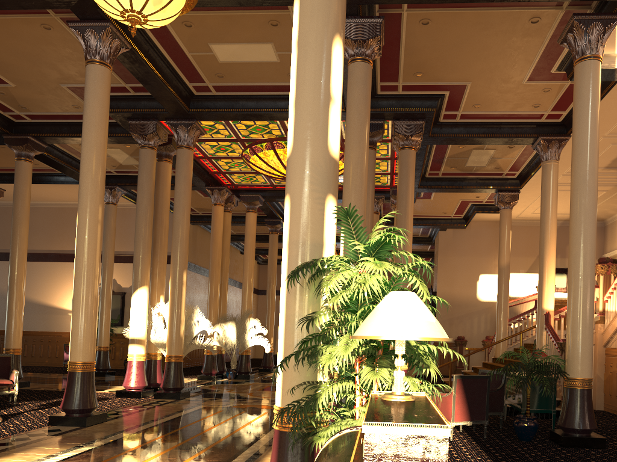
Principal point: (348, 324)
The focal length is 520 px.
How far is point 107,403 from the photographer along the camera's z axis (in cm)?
1007

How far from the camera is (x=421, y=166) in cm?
1356

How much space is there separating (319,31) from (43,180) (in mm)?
16044

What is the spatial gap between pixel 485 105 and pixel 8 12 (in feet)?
27.6

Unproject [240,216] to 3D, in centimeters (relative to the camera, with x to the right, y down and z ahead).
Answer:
(-445, -431, 2098)

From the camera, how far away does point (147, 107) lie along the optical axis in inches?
423

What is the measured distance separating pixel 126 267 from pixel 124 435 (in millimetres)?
14518

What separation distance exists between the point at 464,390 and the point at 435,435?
5.97m

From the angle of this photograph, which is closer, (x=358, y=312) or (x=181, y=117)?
(x=358, y=312)

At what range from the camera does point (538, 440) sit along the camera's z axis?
24.6 ft

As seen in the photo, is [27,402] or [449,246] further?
[449,246]

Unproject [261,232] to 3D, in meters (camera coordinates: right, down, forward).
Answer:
(-4.16, -4.25, 24.26)

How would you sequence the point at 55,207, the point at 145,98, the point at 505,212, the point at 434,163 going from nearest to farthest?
the point at 145,98
the point at 434,163
the point at 505,212
the point at 55,207

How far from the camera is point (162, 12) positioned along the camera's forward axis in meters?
5.15

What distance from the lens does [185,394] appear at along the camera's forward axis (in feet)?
36.7

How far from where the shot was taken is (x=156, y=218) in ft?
39.4

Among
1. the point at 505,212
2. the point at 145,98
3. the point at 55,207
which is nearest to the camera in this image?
the point at 145,98

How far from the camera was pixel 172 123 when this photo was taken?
436 inches

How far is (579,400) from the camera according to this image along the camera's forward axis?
7.11 metres

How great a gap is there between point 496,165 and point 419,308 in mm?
13417

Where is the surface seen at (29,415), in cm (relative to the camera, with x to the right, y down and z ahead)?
(-507, 146, 834)

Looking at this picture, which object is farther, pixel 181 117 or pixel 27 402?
pixel 181 117

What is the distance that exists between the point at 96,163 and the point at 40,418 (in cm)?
400
